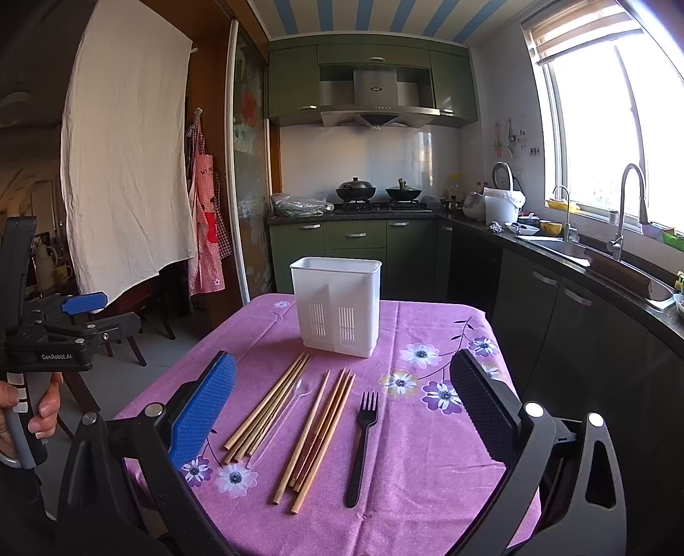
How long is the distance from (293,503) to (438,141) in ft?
8.839

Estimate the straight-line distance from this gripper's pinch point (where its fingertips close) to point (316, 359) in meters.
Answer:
0.333

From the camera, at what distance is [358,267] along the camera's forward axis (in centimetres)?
44.4

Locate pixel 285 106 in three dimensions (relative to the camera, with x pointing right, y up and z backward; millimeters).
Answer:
(-430, 1388, -1712)

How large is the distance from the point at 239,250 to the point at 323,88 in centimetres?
174.9

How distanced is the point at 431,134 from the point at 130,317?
2646mm

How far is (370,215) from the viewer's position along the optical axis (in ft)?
6.095

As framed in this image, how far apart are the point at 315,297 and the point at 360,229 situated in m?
1.535

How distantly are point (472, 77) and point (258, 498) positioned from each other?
2.717 metres

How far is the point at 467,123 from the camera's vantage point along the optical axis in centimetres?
184.1

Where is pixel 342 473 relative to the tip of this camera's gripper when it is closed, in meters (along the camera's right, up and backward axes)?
(0.002, -0.174, -0.105)

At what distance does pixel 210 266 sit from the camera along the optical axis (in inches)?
51.21

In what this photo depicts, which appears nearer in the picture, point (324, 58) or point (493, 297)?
point (493, 297)

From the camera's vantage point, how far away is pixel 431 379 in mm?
372

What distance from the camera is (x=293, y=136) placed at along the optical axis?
2.135 m

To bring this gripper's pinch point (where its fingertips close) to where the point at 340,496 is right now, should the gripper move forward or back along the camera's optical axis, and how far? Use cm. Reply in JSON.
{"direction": "forward", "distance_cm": 7.7}

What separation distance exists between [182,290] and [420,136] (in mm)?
2616

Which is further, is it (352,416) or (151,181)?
(151,181)

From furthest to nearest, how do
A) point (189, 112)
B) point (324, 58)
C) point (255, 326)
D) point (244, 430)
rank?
point (324, 58)
point (189, 112)
point (255, 326)
point (244, 430)

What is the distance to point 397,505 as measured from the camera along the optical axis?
0.621 ft

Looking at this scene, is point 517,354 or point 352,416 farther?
point 517,354

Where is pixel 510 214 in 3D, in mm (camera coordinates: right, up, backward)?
(940, 371, -1196)

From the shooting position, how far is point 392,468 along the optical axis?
0.235 meters

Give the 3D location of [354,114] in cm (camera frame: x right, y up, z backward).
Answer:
(11.4, 133.4, -179.4)

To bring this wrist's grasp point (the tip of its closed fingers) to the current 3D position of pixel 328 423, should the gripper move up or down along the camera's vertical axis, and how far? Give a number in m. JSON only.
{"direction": "down", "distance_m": 0.146}

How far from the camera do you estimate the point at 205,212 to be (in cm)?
123.3

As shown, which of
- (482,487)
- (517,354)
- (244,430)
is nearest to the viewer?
(482,487)
